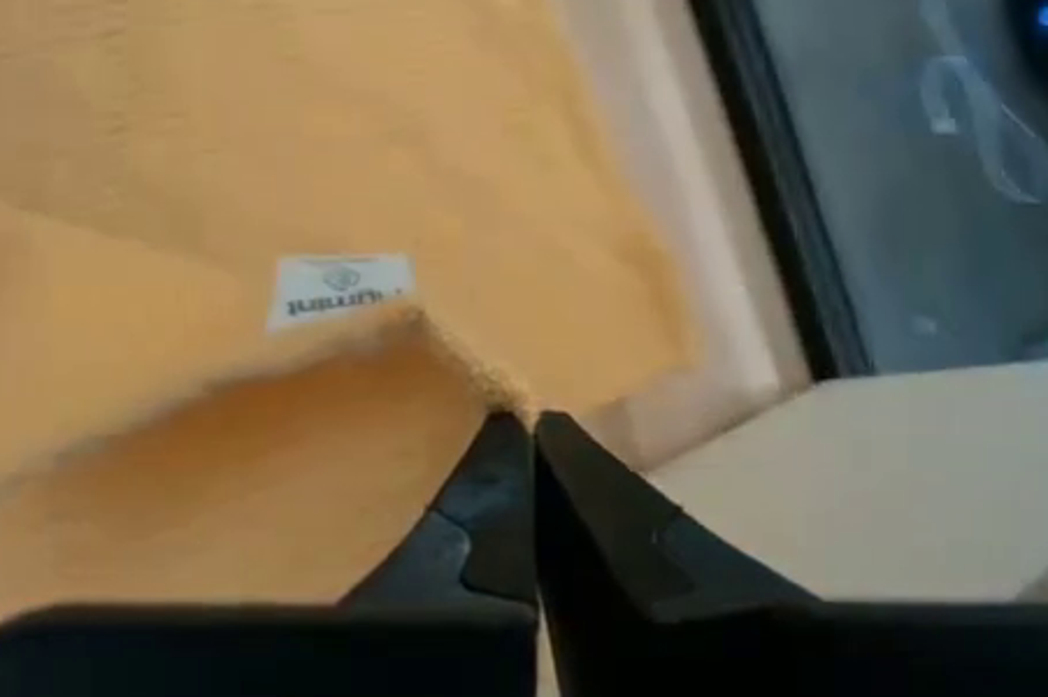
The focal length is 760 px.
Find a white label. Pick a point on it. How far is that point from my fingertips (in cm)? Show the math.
Where the fingertips would meet: at (533, 460), depth ≈ 10.9 cm
White label: at (331, 286), depth ≈ 30.2 cm
Forward = object depth − fingertip depth = 30.2 − 10.9 = 19.3 cm
Right of the fingertips ≈ -6.2 cm
Down from the fingertips ≈ -3.6 cm
Distance = √(forward² + right² + down²) = √(19.3² + (-6.2)² + (-3.6)²) = 20.6 cm
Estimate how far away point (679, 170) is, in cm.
41.7
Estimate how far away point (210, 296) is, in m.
0.280
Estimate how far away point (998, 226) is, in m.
2.022
